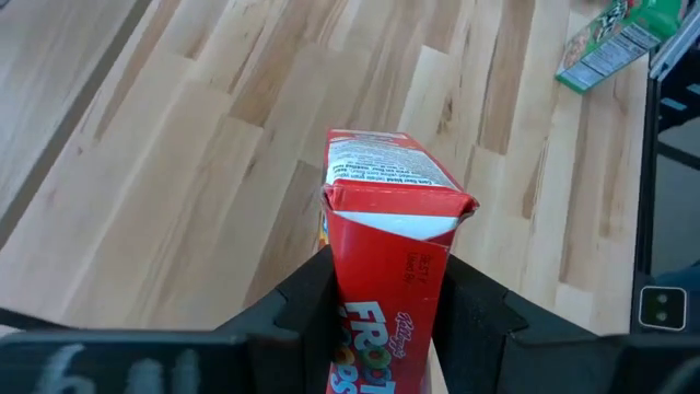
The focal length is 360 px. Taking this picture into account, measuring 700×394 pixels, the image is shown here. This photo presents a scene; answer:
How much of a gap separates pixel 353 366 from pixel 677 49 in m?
0.643

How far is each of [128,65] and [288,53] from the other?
160 mm

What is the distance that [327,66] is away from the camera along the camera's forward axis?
395mm

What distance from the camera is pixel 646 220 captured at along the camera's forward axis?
1.423 feet

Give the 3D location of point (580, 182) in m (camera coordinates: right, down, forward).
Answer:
(0.276, -0.021, 0.426)

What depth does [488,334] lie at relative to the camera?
0.063 meters

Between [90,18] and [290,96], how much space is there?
0.194 metres

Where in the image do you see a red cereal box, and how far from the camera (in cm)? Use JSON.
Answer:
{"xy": [385, 257], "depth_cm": 8.1}

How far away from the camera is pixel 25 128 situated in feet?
0.601

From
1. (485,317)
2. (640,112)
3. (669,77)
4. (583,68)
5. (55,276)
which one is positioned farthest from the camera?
(669,77)

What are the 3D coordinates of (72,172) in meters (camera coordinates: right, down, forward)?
(-0.253, -0.025, 0.317)

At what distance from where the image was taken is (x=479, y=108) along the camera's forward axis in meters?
0.422

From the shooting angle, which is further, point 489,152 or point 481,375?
point 489,152

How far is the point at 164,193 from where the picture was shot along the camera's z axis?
0.329m

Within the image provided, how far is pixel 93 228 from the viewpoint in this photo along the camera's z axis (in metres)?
0.310

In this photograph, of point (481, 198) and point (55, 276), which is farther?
point (481, 198)

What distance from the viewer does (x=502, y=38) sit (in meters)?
0.456

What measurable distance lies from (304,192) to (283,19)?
20.3cm
